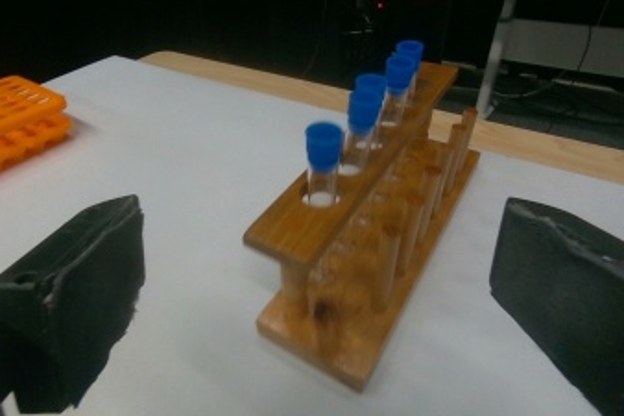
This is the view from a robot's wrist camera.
The blue stopper at (x=364, y=102) is roughly 1.4 centimetres across.
The span of the blue stopper at (x=364, y=102) along its longest direction is 2.2 centimetres.
From the lens, the wooden tube rack at (x=351, y=248) is about 26.8 centimetres away.
